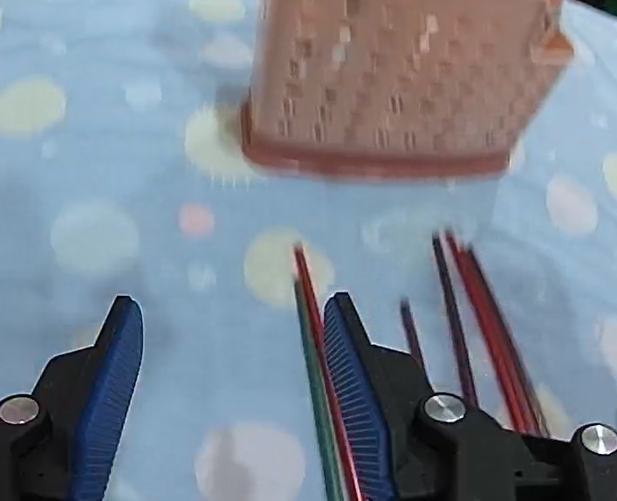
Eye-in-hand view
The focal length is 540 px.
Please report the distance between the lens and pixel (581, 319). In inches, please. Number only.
12.2
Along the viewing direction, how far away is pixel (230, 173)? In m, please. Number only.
0.315
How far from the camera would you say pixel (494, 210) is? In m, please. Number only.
0.340
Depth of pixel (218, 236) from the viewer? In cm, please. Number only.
29.1
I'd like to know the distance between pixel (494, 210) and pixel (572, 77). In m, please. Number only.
0.218
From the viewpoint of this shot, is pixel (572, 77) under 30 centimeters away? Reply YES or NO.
NO
